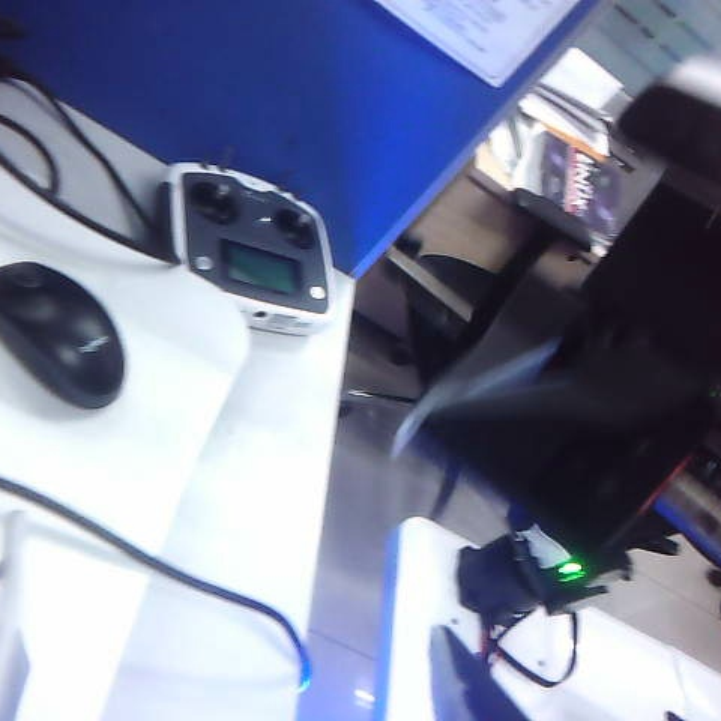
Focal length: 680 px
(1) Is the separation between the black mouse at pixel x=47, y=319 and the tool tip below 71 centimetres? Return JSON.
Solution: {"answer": true}
